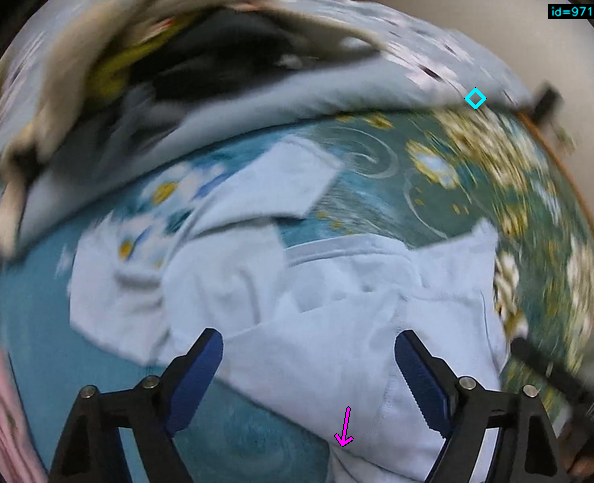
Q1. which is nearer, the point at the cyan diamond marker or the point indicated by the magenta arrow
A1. The point indicated by the magenta arrow.

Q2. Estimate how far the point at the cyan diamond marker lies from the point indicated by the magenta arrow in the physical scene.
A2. 68 centimetres.

